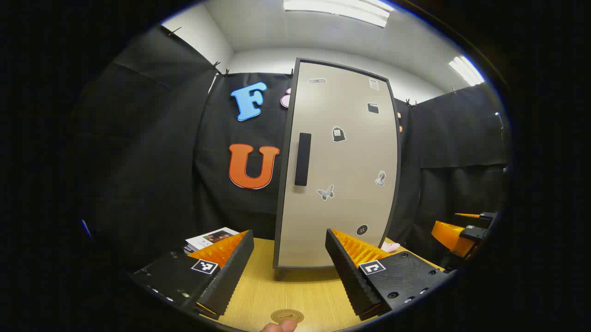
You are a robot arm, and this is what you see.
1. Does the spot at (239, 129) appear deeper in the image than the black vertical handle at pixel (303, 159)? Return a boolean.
True
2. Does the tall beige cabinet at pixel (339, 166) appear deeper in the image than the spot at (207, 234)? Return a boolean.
False
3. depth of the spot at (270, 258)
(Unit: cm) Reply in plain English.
From the viewpoint of this photo, the spot at (270, 258) is 56.1 cm away.
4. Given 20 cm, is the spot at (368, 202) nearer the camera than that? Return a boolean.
False
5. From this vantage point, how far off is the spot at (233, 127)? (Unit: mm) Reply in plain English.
In this image, the depth of the spot at (233, 127) is roughly 865 mm.
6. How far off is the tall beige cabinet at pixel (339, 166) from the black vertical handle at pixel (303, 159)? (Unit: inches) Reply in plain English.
The distance separating the black vertical handle at pixel (303, 159) and the tall beige cabinet at pixel (339, 166) is roughly 4.0 in.
